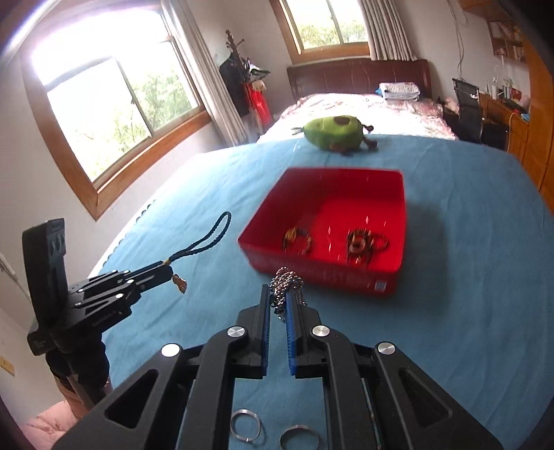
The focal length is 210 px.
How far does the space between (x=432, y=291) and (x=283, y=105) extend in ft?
9.811

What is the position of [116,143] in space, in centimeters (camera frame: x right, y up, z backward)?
(-123.0, 71.5, -117.2)

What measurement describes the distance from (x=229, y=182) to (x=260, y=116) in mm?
1934

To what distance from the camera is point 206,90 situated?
1600mm

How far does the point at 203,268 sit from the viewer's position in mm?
417

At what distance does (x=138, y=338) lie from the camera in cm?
33.5

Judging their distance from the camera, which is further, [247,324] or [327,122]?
[327,122]

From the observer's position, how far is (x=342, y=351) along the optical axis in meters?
0.064

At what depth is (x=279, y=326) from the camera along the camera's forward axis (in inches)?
11.42

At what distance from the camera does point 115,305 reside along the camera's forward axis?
127mm

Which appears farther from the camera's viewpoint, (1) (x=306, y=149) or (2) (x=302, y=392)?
(1) (x=306, y=149)

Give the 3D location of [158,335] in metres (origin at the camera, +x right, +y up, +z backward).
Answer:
(-0.227, -0.191, -0.331)

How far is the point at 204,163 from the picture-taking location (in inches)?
34.53

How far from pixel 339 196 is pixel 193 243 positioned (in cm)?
34.7

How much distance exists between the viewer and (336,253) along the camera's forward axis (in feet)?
1.138

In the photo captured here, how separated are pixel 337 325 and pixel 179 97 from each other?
2.252 m

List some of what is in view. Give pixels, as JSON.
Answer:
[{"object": "chain", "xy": [285, 282]}]

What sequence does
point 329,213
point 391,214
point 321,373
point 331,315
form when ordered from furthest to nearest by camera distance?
point 329,213
point 391,214
point 331,315
point 321,373
